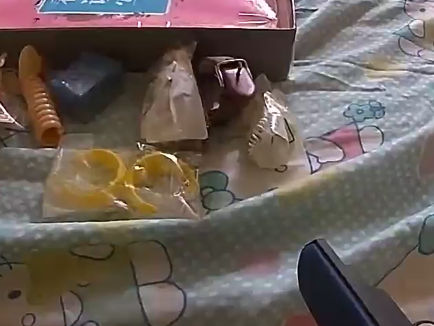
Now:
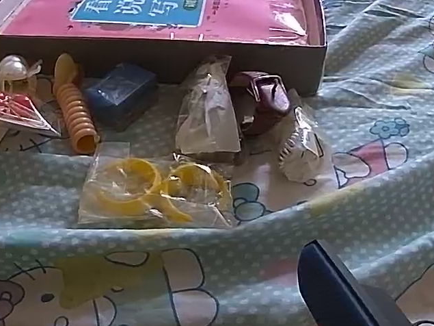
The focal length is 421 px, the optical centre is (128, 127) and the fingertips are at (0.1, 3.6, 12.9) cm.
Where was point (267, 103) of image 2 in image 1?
[231, 88]
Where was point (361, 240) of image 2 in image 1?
[336, 227]
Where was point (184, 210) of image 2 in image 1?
[149, 201]
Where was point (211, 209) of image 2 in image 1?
[177, 198]
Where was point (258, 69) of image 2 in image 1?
[223, 54]
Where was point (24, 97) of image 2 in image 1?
out of view
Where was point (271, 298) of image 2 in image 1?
[241, 290]
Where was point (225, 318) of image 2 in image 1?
[193, 311]
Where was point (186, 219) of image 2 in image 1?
[152, 210]
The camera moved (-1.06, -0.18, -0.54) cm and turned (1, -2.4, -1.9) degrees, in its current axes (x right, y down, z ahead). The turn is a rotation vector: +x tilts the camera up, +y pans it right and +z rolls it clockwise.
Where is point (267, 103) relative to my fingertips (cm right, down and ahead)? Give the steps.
In image 1: (231, 88)
Lens distortion: too large to triangulate
Depth by eye ≈ 20.3 cm
Right of the camera ≈ 7.0 cm
Down from the camera ≈ -1.2 cm
Offset = (right, down, depth) - fingertips = (7.0, -1.2, 20.3) - (0.1, 3.6, 12.9) = (6.9, -4.8, 7.4) cm
Would the fingertips close on that exact spot? no
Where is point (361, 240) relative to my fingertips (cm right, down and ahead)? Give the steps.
In image 1: (336, 227)
Lens distortion: too large to triangulate
Depth by eye ≈ 18.9 cm
Right of the camera ≈ 12.1 cm
Down from the camera ≈ 5.8 cm
Offset = (right, down, depth) - fingertips = (12.1, 5.8, 18.9) - (0.1, 3.6, 12.9) = (12.0, 2.2, 6.0) cm
Would the fingertips close on that exact spot? no
